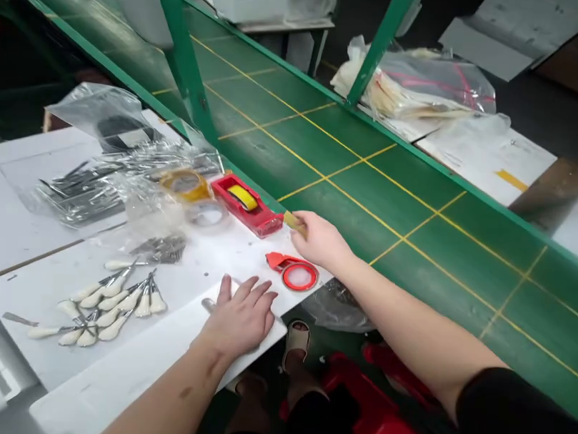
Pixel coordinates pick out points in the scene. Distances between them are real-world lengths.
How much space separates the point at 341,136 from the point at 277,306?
2.943 ft

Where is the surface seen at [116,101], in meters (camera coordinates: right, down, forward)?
(-0.386, -0.346, 0.522)

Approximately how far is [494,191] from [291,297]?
0.984 m

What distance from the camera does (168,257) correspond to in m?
0.543

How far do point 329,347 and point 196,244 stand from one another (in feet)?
3.568

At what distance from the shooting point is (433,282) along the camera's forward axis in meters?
0.626

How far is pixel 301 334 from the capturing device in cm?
112.2

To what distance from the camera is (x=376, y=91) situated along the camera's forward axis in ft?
2.665

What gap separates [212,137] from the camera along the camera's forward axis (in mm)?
604

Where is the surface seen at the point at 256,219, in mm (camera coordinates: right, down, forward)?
(-78, 9, 542)

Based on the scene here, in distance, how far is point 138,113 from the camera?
0.553 m

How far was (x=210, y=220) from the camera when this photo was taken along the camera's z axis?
1.933 feet

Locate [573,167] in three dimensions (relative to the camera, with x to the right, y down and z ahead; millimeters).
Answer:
(2259, -517, 1647)

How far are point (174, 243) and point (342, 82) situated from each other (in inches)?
39.62

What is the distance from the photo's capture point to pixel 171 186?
0.569 metres

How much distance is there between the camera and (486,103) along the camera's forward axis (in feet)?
3.163
